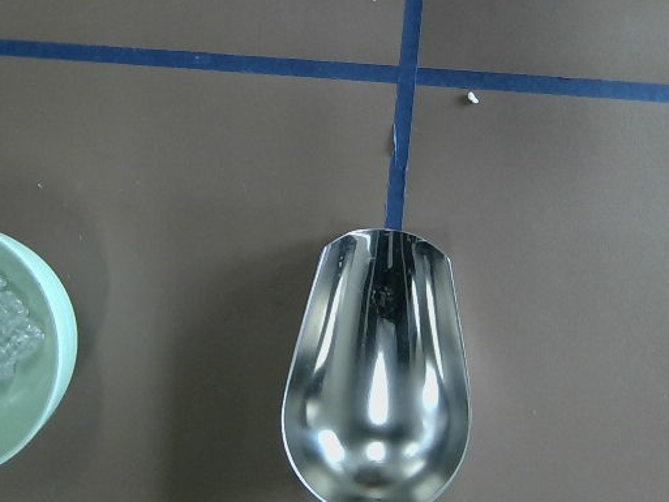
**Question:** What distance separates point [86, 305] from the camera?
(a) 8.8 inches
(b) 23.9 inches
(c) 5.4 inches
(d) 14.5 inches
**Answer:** (d)

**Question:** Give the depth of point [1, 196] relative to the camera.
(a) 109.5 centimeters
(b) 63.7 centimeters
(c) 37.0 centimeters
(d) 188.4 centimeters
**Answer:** (c)

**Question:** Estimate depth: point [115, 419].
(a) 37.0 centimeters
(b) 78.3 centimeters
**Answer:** (a)

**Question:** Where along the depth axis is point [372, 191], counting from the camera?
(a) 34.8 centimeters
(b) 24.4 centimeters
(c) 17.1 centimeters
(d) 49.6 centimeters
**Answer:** (a)

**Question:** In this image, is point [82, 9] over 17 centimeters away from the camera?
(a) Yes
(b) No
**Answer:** (a)

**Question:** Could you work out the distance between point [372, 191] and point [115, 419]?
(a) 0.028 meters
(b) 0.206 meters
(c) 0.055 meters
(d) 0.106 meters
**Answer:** (b)

